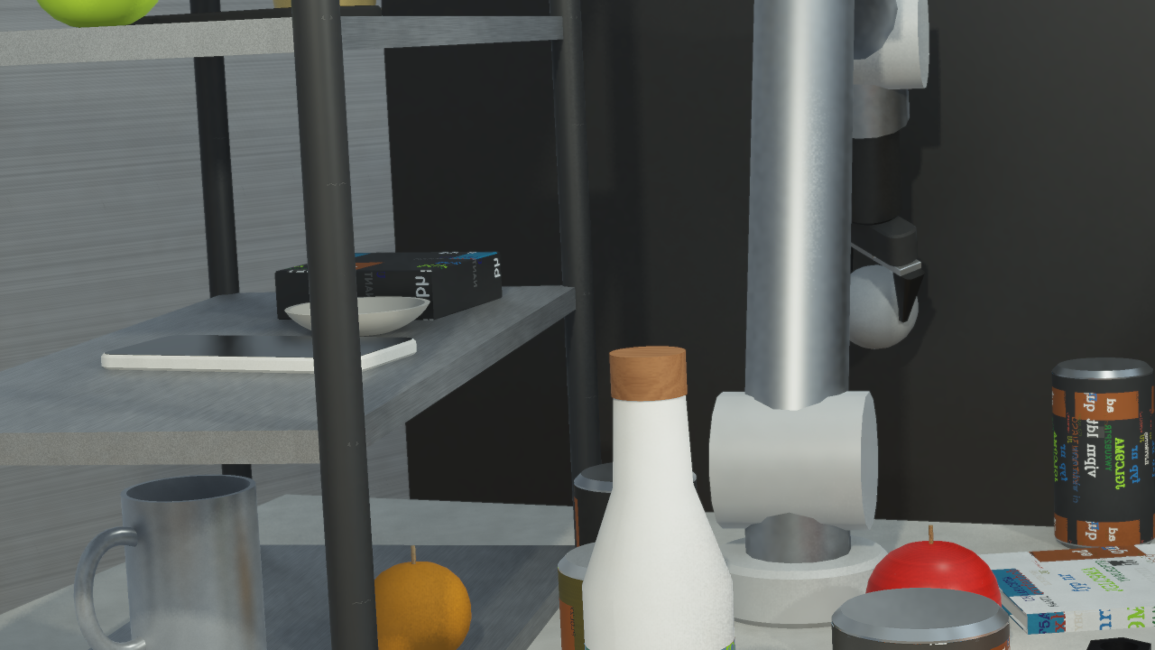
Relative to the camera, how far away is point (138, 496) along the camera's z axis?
119.7 cm

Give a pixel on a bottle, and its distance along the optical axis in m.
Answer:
[654,523], 0.840 m

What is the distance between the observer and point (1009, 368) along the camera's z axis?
175.6cm

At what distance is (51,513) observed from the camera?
348.5cm

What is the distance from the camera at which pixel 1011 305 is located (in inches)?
68.85

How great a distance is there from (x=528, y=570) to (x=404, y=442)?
2.618 metres

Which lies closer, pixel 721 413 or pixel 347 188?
pixel 347 188

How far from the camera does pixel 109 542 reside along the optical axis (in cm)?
114.7

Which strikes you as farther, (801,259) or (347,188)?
(801,259)

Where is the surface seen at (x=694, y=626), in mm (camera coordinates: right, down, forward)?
(45, 116, 838)

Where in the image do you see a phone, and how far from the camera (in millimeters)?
[244, 354], 1123 millimeters

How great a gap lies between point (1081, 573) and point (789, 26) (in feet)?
1.260

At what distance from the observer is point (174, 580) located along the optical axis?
3.780ft

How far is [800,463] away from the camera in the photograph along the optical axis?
128.6 cm

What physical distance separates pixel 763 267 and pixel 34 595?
2.404 m

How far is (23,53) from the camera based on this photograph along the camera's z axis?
940 millimetres

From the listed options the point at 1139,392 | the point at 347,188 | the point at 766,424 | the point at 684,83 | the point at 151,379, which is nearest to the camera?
the point at 347,188

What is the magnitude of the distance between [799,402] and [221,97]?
45.4cm

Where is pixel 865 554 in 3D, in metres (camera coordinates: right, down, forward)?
(0.175, 0.140, 1.318)
